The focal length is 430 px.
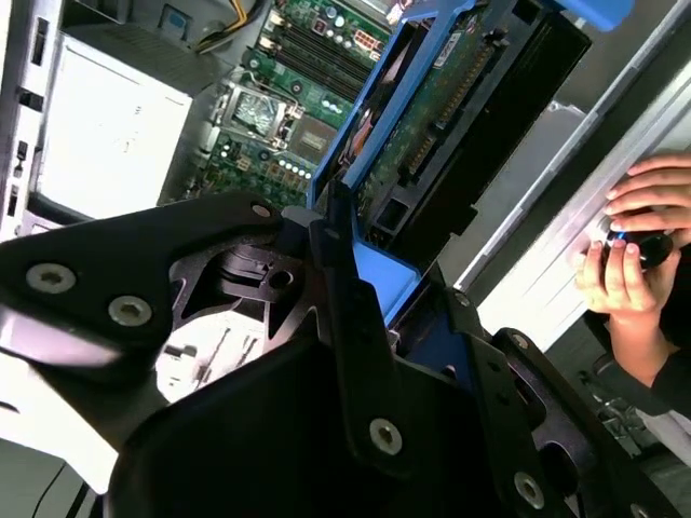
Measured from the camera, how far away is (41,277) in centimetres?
6.6

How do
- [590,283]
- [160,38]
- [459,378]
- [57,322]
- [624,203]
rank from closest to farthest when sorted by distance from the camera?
[57,322]
[459,378]
[160,38]
[624,203]
[590,283]

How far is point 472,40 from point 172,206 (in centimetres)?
9.5

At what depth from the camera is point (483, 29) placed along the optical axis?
118 millimetres

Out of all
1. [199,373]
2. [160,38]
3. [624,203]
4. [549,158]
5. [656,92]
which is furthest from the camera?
[199,373]

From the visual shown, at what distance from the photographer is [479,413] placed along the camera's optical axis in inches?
3.22

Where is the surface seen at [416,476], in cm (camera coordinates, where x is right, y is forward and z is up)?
(1.1, 6.4, -3.3)

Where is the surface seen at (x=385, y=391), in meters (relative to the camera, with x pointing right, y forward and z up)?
(0.007, 0.074, -0.023)

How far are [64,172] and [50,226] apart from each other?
42 millimetres

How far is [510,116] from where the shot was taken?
0.119m

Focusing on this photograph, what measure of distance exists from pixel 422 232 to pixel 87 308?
96 millimetres

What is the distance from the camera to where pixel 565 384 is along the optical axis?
0.110 meters

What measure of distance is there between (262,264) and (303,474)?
0.056 metres

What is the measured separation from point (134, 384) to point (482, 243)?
1.001 ft

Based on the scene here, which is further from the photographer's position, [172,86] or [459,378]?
[172,86]

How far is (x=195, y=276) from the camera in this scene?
0.305ft

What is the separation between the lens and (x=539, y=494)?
2.76 inches

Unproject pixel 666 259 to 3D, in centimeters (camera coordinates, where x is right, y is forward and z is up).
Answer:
(36.2, 47.4, -0.3)

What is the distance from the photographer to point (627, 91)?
0.868 ft

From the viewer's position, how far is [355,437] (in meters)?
0.063

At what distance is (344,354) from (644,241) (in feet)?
1.693
